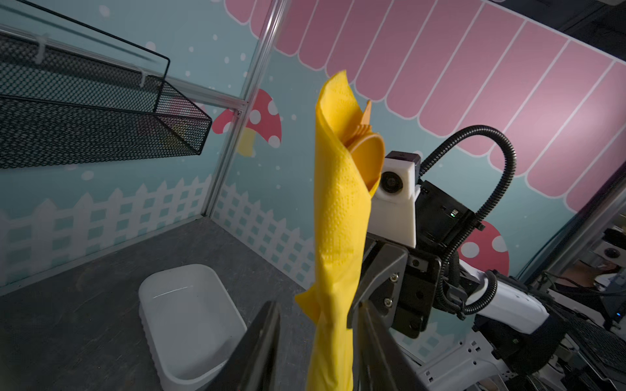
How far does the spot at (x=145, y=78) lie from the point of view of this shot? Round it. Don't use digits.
forty-four centimetres
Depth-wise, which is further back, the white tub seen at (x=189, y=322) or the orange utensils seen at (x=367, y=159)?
the white tub
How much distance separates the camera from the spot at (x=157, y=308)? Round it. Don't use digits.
fifty centimetres
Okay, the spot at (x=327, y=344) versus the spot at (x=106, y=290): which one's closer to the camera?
the spot at (x=327, y=344)
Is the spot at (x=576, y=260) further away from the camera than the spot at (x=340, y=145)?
yes
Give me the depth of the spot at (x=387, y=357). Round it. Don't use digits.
six centimetres
